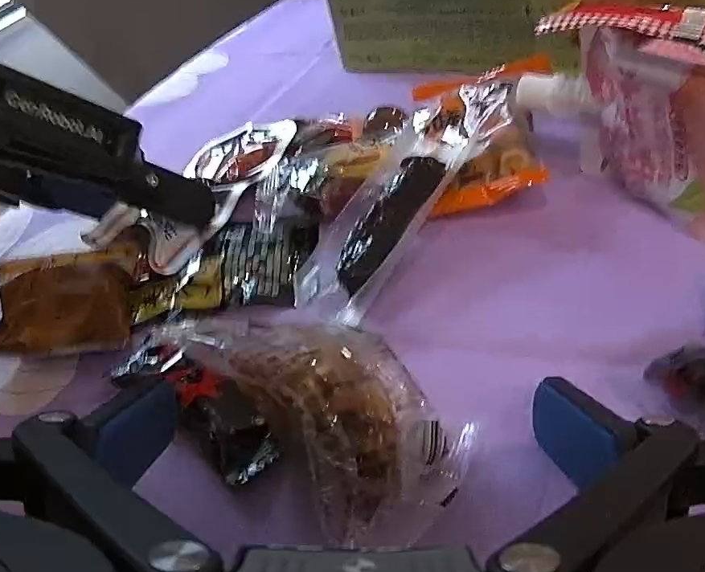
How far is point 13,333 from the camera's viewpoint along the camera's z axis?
202 mm

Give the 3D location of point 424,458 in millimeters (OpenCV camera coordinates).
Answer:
(15, 37, 125)

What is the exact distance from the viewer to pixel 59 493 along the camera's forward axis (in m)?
0.068

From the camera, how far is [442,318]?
186 mm

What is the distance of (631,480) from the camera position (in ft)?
0.234

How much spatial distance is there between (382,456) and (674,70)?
14.0cm

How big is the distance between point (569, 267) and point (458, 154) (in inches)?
2.22

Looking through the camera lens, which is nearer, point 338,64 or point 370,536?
point 370,536

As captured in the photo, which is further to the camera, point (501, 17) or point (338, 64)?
point (338, 64)

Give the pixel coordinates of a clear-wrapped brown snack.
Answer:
(349, 415)

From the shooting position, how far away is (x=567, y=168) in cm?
22.3

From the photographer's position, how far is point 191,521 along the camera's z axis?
14.7 cm

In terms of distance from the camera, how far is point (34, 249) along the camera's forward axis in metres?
0.274

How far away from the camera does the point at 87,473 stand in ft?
0.236

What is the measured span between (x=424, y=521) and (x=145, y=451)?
61 millimetres

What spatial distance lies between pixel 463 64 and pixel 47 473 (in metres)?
0.301

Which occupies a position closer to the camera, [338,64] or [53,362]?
[53,362]

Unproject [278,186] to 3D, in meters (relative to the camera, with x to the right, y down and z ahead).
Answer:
(-0.028, -0.037, 0.223)
